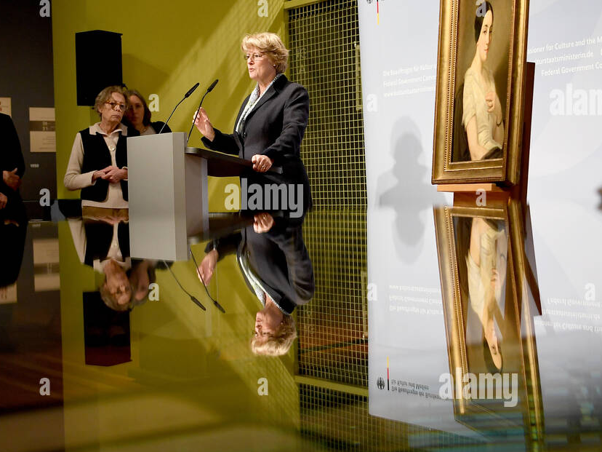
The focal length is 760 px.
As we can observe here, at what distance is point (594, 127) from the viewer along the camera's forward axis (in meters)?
5.10

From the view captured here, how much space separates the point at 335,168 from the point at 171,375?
651 centimetres

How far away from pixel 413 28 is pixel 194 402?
5682 millimetres

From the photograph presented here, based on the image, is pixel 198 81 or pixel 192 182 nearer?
pixel 192 182

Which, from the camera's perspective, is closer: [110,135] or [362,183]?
[110,135]

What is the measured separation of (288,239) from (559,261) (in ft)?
4.69

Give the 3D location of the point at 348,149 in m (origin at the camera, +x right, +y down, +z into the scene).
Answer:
(0.45, -0.73, 7.30)

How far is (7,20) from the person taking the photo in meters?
7.07

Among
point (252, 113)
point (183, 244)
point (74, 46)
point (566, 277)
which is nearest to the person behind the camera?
point (566, 277)

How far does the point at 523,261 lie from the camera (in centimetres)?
217

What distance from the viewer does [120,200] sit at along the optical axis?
546 centimetres

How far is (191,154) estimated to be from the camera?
3.44 m

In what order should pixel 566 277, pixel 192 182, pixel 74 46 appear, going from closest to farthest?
pixel 566 277
pixel 192 182
pixel 74 46

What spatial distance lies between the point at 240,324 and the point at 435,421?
689 millimetres

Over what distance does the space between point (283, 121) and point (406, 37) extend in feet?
8.24

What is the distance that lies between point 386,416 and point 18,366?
0.56m

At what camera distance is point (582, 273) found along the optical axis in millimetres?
2073

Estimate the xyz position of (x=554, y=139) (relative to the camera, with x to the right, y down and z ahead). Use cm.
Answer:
(174, -59, 533)

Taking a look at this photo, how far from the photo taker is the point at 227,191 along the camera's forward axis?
26.3 feet

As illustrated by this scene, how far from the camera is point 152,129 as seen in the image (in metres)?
5.62

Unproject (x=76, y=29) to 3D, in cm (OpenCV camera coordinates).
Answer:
(-208, -182, 700)

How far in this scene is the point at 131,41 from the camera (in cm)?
713

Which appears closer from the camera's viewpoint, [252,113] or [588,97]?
[252,113]
